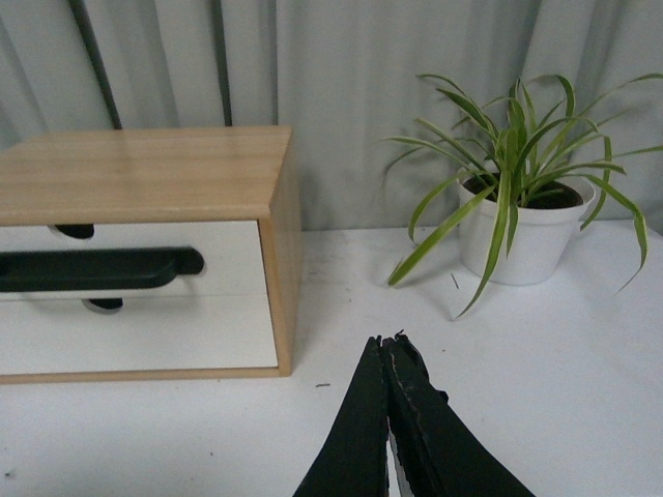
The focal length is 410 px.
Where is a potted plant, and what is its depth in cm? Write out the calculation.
Pixel: (519, 176)
Endpoints: (524, 83), (524, 283)
Size in the image = 283 − 83 = 200 px
Actual size ≈ 27.6 cm
Depth = focal length × actual size ÷ size in the image = 410 × 27.6 ÷ 200 = 56.6 cm
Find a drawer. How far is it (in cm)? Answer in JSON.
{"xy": [229, 243], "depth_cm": 35.4}
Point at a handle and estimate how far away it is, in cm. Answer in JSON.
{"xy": [116, 268], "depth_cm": 34.5}
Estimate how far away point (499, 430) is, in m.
0.39
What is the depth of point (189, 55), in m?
0.54
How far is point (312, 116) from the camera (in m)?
0.60
